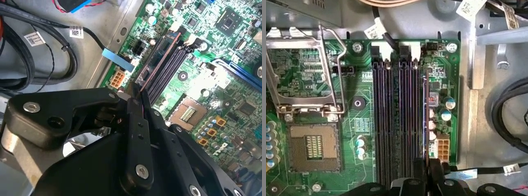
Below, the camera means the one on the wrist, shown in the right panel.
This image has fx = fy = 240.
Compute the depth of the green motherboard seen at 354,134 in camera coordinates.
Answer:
Approx. 19.9 centimetres.
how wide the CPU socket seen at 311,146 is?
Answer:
Approx. 4.2 centimetres.
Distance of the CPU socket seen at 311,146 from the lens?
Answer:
Approx. 19.9 centimetres.
